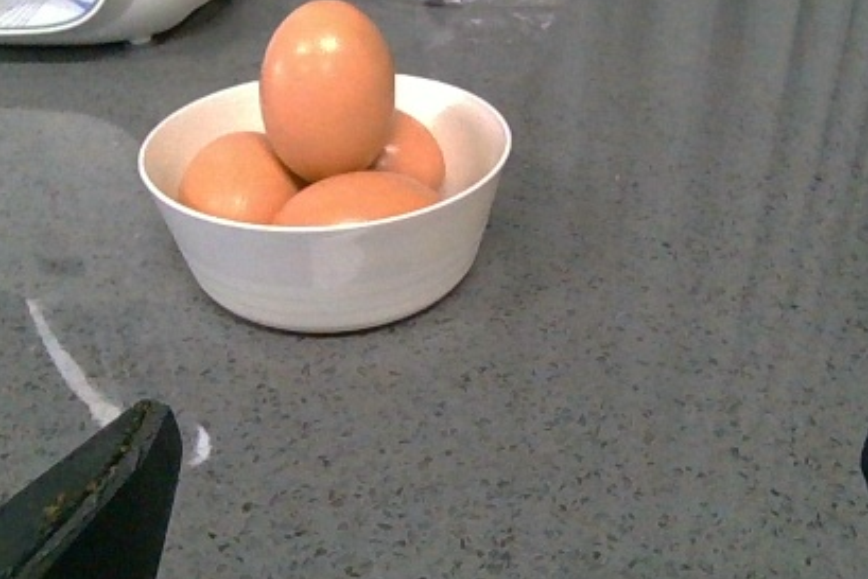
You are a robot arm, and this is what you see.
Centering the tool tip on the bowl at pixel [334, 276] calls for a sideways translation of 37mm left.
The lateral offset of the top egg at pixel [327, 92] from the gripper fingertips is 41mm left.
To be level with the bowl at pixel [334, 276], the gripper must still advance 122mm.
Depth-wise, along the approach, the top egg at pixel [327, 92] lies in front of the fingers by 162mm.
